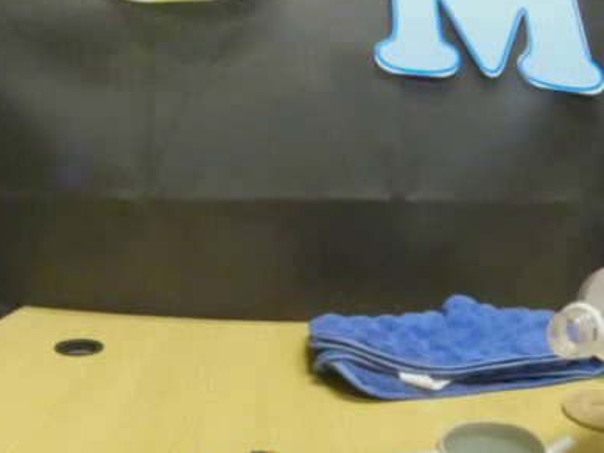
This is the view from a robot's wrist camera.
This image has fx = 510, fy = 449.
**At what distance from the camera does the point at 235,340 appear?**
~593 millimeters

**Of the point at 210,154 and the point at 207,413, which lies nearer to the camera?**
the point at 207,413

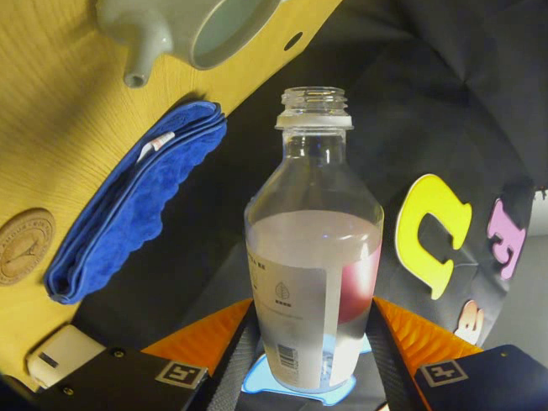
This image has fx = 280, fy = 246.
**At what distance from the camera does the point at 361,221 appear?**
~89 millimeters

**Of the point at 354,65 and the point at 464,266, which lies nearer to the camera?**
the point at 354,65

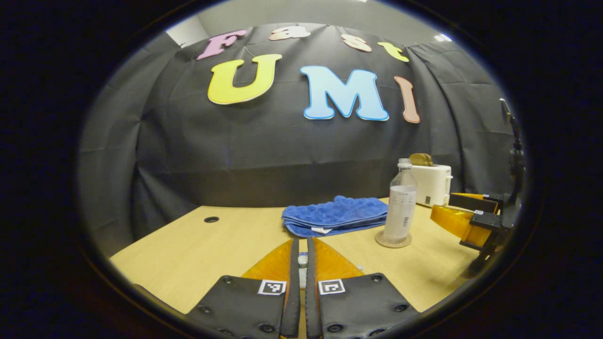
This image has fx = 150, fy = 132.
**At what distance from the camera does the point at 206,165 appear?**
~524 millimeters

**Of the point at 400,149 and the point at 208,124, which lies nearer to the camera?**
the point at 208,124

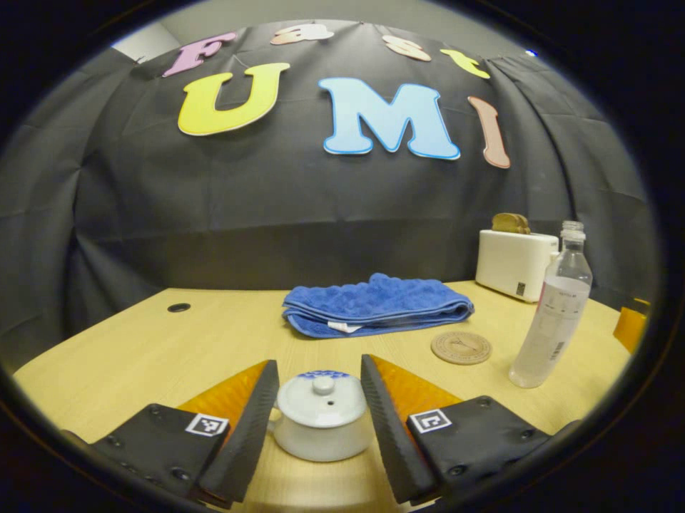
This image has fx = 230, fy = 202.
**At what distance from the camera does the point at 198,184 appear?**
~472 millimeters

**Of the point at 372,154 and the point at 251,395, which lies nearer to the camera?**
the point at 251,395

